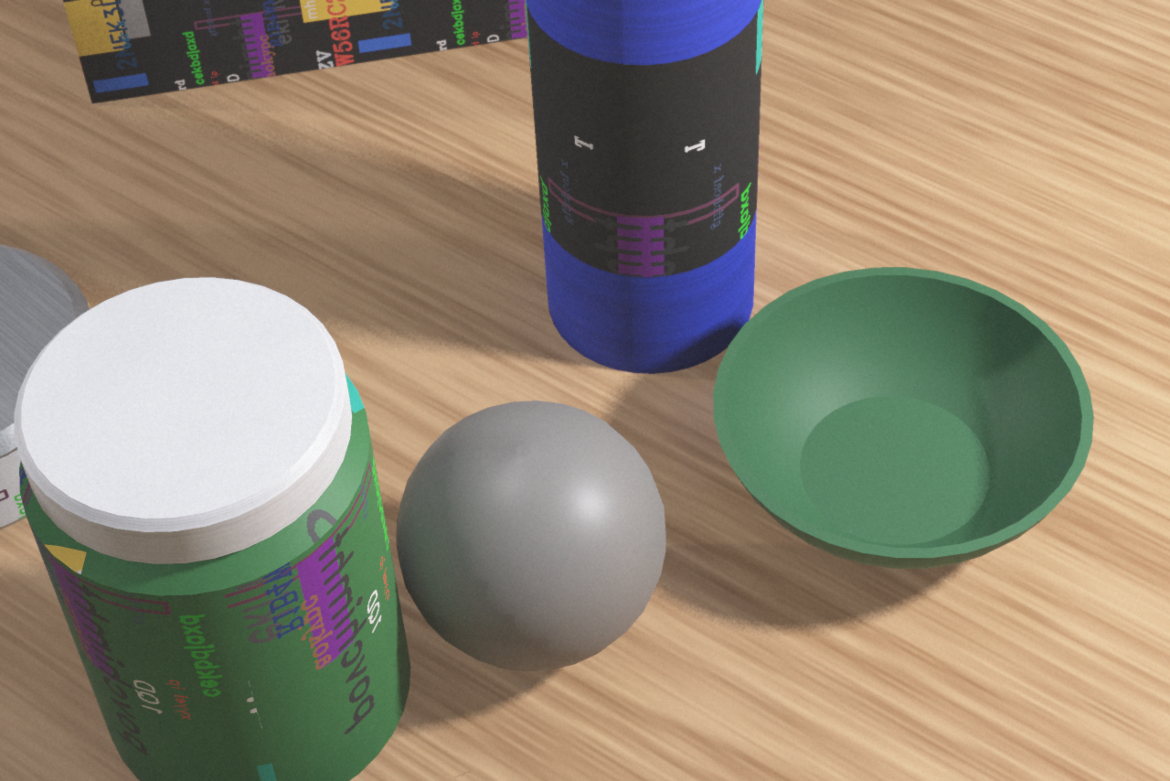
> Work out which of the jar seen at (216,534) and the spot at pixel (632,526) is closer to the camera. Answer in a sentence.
The nearer one is the jar seen at (216,534).
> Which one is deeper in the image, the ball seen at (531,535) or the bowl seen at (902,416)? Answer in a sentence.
The farther one is the bowl.
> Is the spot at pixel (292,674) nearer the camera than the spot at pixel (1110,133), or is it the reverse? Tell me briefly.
The spot at pixel (292,674), by the look of it.
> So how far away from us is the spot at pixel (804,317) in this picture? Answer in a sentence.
I'd estimate 60.2 cm.
